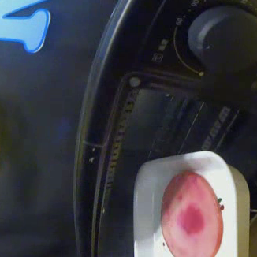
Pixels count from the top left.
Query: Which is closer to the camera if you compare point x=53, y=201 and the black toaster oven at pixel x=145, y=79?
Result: Between point x=53, y=201 and the black toaster oven at pixel x=145, y=79, the lens is nearest to the black toaster oven at pixel x=145, y=79.
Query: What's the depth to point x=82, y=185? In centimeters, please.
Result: The distance between the lens and point x=82, y=185 is 16.9 centimeters.
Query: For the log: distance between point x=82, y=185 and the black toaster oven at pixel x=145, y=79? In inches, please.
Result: The direct distance between point x=82, y=185 and the black toaster oven at pixel x=145, y=79 works out to 3.6 inches.
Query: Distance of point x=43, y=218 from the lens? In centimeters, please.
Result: The distance from the camera to point x=43, y=218 is 71.8 centimeters.
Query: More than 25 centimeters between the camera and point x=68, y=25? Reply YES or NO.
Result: YES.
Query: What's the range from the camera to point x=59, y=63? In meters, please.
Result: The camera is separated from point x=59, y=63 by 0.572 meters.
